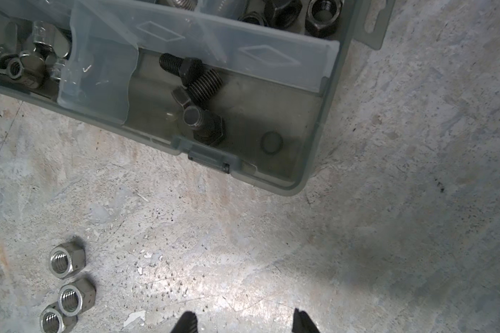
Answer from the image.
Would the silver nut at x=76, y=293 have to shift right in the image to move horizontally toward the black nut at x=284, y=5?

yes

Sliding a ruler held flat across the picture from its top edge downward, which of the black nut at x=284, y=5 or the silver nut at x=76, y=293 does the ruler reach first?

the black nut

If this photo were rotated 90 degrees counterclockwise, would the silver nut at x=76, y=293 end up nearer the top or bottom?

bottom

Moving your eyes downward from the top of the picture, which do you hit first: the silver nut at x=76, y=293 or the black nut at x=284, y=5?

the black nut

